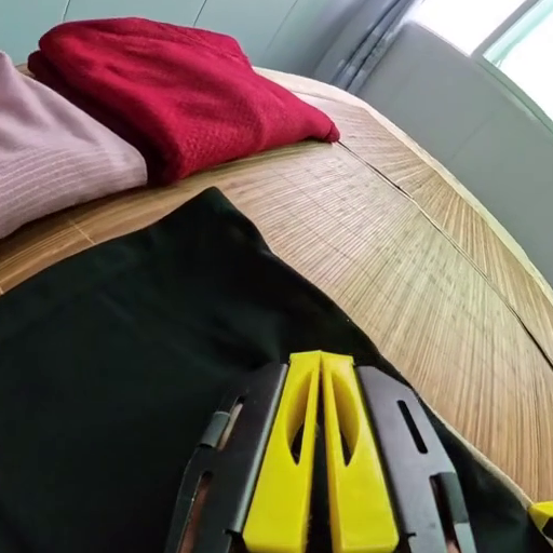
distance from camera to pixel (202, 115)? about 426 millimetres
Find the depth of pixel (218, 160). about 466 millimetres
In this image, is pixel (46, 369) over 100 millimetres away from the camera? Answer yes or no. yes
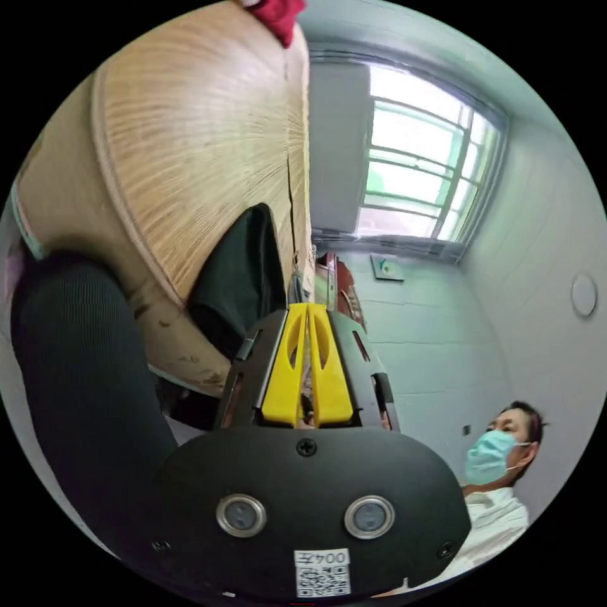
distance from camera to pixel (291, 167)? about 882 millimetres
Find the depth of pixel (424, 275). about 3340 millimetres
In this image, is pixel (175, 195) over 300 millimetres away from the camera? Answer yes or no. no
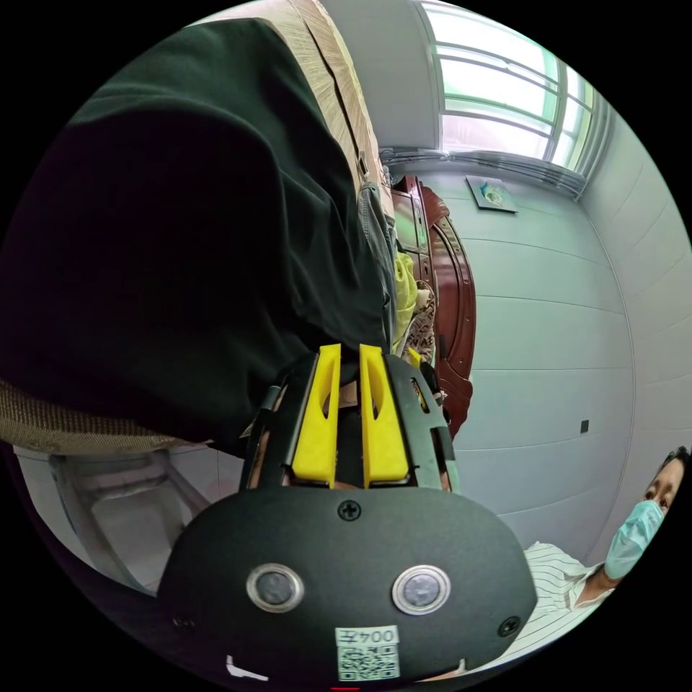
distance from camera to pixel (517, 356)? about 1713 millimetres
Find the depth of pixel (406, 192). about 1995 millimetres
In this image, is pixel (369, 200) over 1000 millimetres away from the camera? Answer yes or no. no
